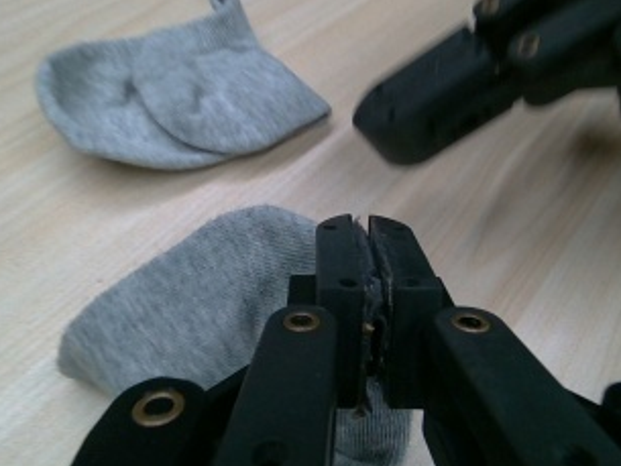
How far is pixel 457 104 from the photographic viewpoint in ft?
0.378

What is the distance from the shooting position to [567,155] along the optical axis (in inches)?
7.50

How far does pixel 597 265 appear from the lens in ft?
0.531

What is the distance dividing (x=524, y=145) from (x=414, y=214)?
6.8 centimetres

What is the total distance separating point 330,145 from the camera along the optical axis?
0.591 feet

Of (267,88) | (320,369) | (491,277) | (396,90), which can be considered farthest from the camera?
(267,88)

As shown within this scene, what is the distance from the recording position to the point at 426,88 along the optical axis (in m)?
0.116

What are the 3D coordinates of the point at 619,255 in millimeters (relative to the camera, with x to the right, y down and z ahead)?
(119, 9, 165)

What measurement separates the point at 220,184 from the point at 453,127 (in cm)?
8.6

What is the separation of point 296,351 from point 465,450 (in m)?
0.028

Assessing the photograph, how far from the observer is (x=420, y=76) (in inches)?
4.73

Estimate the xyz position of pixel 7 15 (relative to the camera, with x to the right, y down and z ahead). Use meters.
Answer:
(-0.137, -0.099, 0.203)

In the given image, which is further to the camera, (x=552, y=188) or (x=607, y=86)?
(x=552, y=188)

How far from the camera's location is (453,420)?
0.215 feet

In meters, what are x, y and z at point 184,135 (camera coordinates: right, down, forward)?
(-0.045, -0.035, 0.159)

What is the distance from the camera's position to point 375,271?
88 mm

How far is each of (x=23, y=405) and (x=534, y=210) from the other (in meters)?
0.183

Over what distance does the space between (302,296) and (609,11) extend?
0.298 feet

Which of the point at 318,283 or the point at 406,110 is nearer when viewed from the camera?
the point at 318,283

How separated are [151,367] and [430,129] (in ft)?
0.302

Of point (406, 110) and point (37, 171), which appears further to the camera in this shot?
point (37, 171)

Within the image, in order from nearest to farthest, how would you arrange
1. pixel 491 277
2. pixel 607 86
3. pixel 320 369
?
1. pixel 320 369
2. pixel 607 86
3. pixel 491 277

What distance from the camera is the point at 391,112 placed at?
0.121m
